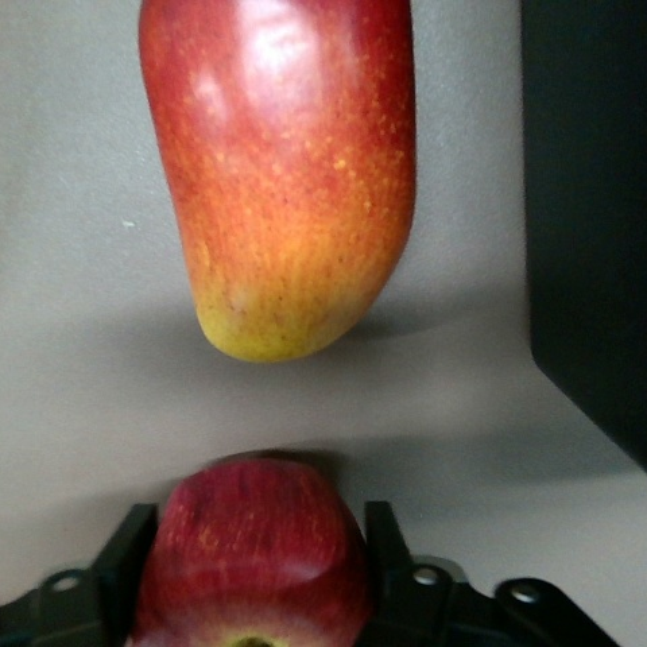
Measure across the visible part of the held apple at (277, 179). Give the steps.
Actual size ≈ 5.7 cm
Edges: (167, 182), (414, 177)
Size in pixels = √((414 - 167)² + (182 - 177)²) = 247 px
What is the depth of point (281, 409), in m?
0.175
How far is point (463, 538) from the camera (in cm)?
18.3
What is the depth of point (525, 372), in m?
0.171
